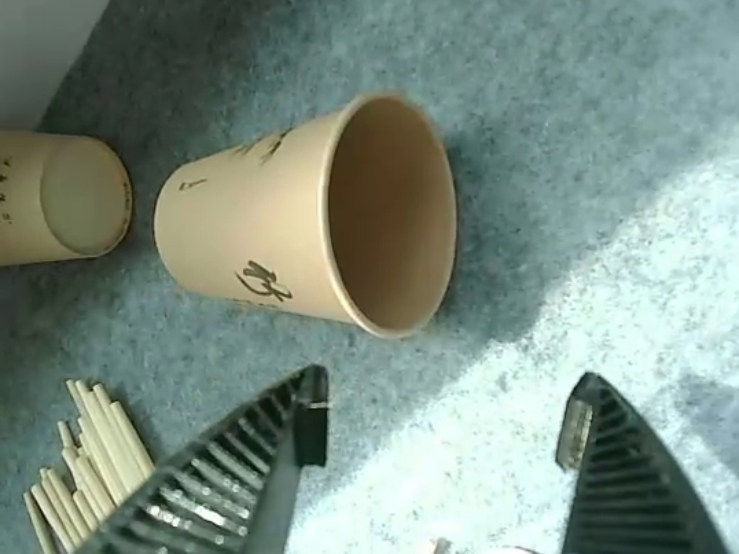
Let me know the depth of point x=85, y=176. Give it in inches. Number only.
10.7
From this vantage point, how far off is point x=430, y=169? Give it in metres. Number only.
0.212
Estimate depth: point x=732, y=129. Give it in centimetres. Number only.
18.2
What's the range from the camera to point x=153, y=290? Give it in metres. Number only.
0.293
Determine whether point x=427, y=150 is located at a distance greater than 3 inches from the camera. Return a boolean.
True
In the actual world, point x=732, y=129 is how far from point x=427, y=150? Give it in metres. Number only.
0.090
